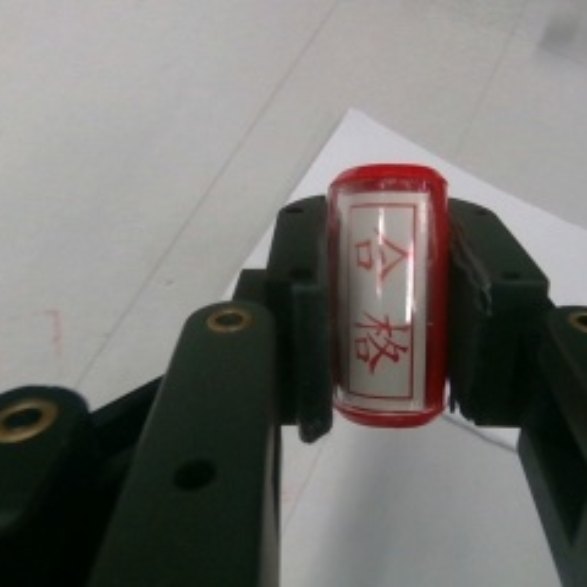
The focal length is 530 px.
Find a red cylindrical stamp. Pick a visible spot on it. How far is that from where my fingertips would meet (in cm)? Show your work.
Where the fingertips would meet: pixel (368, 270), depth ≈ 10.8 cm
Red cylindrical stamp: pixel (385, 218), depth ≈ 9.5 cm
Forward = object depth - fingertip depth = 9.5 - 10.8 = -1.3 cm
Right of the fingertips ≈ 0.2 cm
Down from the fingertips ≈ -0.9 cm
Total distance = √(forward² + right² + down²) = √((-1.3)² + 0.2² + (-0.9)²) = 1.6 cm
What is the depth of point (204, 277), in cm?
21.7
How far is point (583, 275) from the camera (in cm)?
23.6
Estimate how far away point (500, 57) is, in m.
0.28
